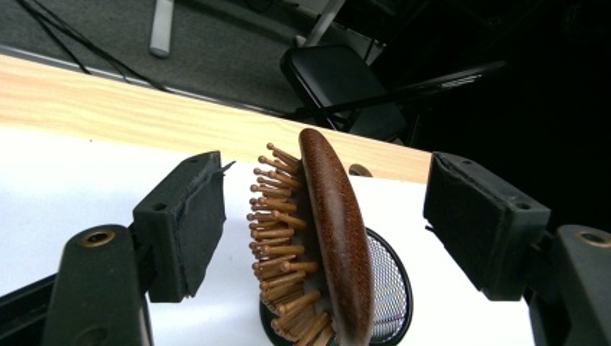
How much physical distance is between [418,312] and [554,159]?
41.86 inches

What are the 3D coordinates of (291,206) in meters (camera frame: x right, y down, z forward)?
(-0.004, 0.010, 0.098)

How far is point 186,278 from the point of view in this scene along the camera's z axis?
7.9 centimetres

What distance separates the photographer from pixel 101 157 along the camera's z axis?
0.274 metres

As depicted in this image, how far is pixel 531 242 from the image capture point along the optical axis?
74 millimetres

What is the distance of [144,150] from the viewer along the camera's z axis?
0.981 feet

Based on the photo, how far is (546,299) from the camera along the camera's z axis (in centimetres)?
6.8

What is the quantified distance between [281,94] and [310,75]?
646mm

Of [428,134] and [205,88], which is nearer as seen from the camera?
[205,88]

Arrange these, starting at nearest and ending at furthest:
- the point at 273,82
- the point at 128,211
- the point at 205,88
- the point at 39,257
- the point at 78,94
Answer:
the point at 39,257
the point at 128,211
the point at 78,94
the point at 205,88
the point at 273,82

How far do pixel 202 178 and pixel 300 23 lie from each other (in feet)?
7.212

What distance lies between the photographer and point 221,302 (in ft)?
0.863

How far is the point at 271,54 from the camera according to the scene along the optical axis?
170.7cm

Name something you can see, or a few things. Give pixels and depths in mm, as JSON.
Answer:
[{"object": "hairbrush", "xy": [327, 238], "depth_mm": 93}]

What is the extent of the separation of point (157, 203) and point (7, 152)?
25.6cm

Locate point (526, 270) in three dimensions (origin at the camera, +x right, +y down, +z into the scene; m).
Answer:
(0.053, 0.023, 0.074)

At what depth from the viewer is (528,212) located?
7.1 centimetres

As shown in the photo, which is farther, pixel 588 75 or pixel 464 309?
pixel 588 75
